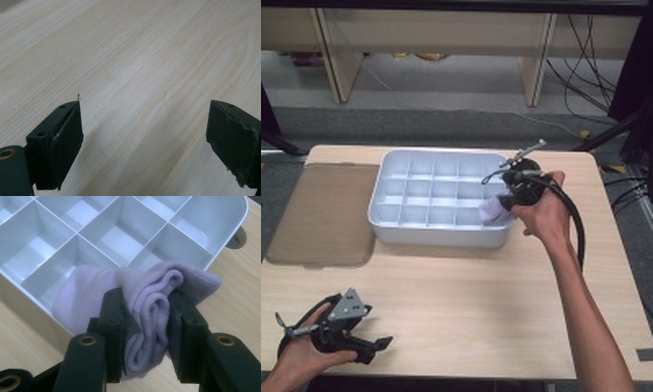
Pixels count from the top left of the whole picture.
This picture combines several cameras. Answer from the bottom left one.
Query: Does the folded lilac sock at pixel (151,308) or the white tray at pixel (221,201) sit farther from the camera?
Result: the white tray
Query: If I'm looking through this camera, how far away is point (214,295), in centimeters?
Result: 29 centimeters
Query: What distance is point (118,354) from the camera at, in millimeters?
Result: 76 millimeters
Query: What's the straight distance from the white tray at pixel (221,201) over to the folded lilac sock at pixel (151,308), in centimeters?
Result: 23 centimeters
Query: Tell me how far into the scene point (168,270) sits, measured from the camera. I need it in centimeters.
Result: 9 centimeters
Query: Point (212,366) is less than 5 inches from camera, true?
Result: yep
